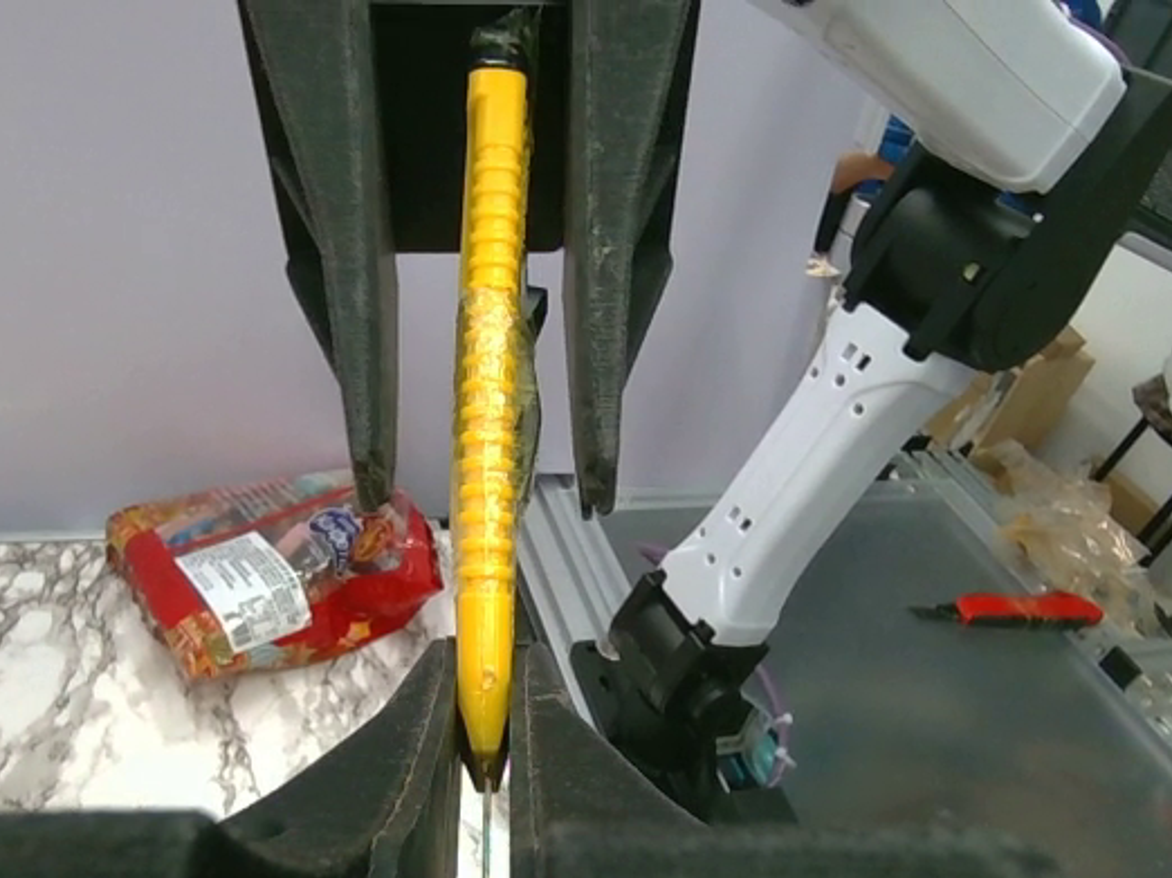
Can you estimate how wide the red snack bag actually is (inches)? ~8.1 in
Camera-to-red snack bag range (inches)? ~23.4 in
